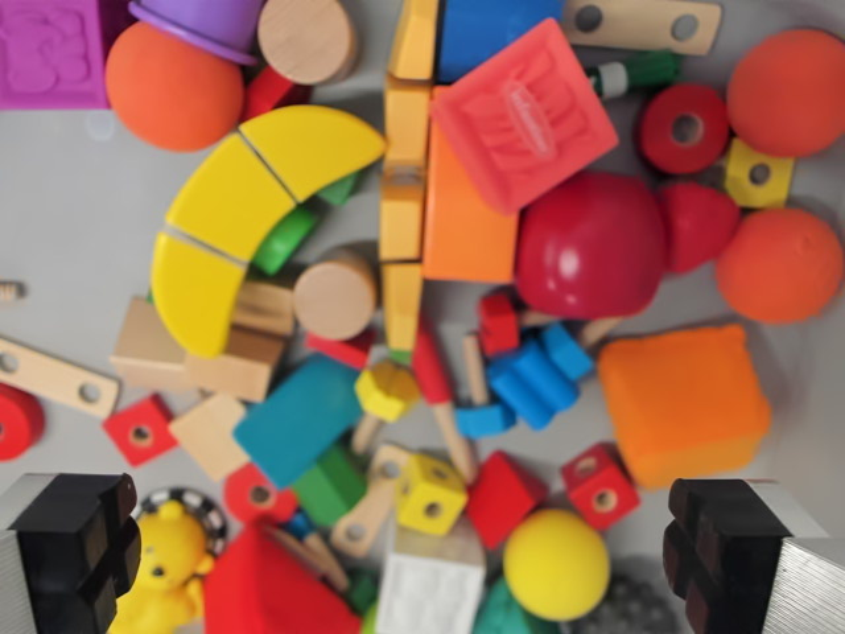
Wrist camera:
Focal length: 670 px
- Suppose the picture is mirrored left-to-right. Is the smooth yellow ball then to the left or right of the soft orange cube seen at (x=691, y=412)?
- right
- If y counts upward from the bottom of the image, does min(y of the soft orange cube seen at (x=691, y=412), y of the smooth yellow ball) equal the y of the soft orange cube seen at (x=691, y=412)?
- no
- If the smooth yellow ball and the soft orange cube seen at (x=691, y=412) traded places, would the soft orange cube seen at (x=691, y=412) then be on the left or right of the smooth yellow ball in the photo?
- left
